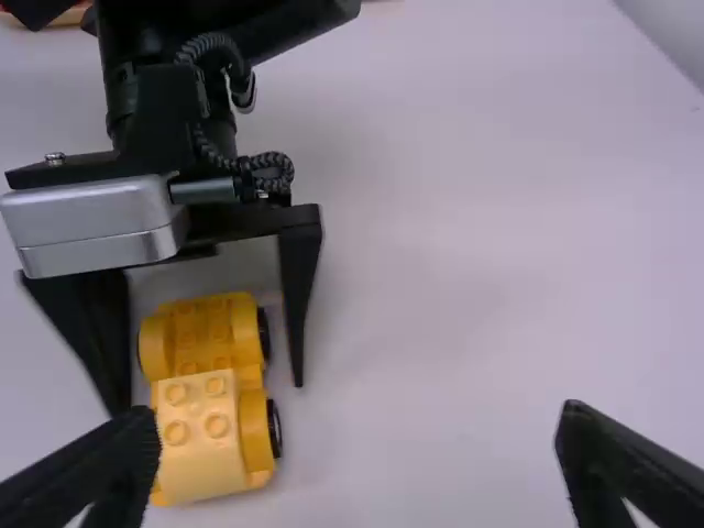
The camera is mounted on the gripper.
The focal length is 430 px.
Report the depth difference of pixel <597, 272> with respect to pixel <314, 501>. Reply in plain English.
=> About 70 millimetres further away.
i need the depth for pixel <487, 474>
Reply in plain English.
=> Around 206 millimetres.
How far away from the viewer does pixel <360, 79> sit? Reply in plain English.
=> 354 millimetres.
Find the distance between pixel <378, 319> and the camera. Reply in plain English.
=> Roughly 245 millimetres.
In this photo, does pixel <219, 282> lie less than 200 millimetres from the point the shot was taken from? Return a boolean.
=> false
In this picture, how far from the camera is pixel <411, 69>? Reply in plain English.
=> Pixel <411, 69> sits about 363 millimetres away.
